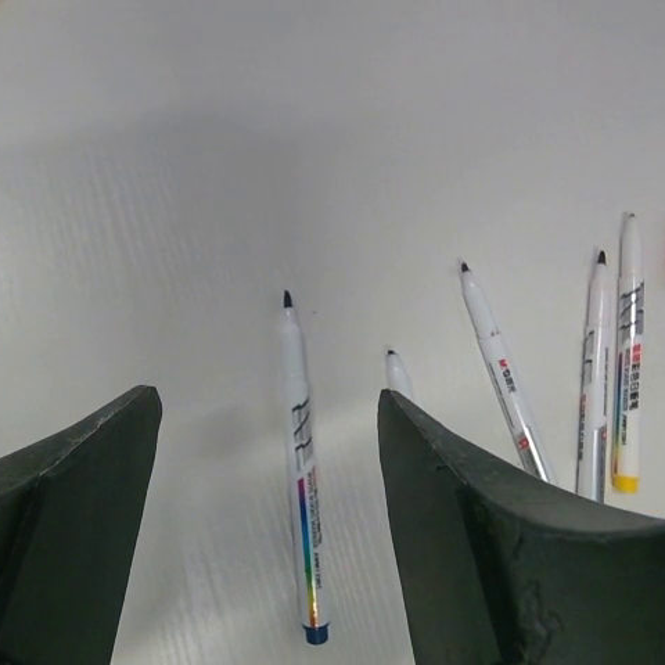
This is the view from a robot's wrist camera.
**After turning this image a quarter turn clockwise, is the yellow cap seen at 625,484 above or below the pen seen at 520,421?**
below

**Mirror the photo across its vertical centre line. From the yellow cap seen at 625,484, which way is the pen seen at 520,421 now, left or right?**
right

